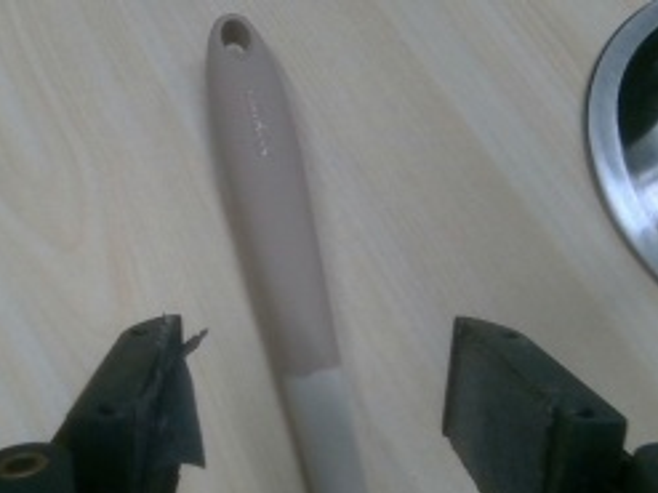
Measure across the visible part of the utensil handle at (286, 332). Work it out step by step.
Actual span: about 2.0 cm
Endpoints: (262, 338), (332, 323)
Span in the image = sqrt((332 - 262)^2 + (338 - 323)^2) = 72 px
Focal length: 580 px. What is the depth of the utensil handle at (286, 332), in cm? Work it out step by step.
Distance = focal length * actual span / span in the image = 580 * 2.0 / 72 = 16.1 cm
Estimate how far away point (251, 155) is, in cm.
17.6
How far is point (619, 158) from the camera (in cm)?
17.4
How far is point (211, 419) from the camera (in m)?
0.154
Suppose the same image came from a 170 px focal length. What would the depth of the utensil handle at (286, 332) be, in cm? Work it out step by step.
Distance = focal length * actual span / span in the image = 170 * 2.0 / 72 = 4.7 cm
